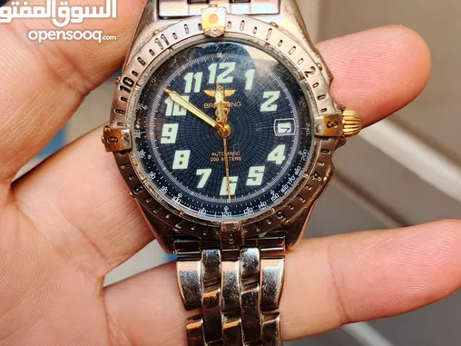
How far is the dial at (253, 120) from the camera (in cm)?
10.7
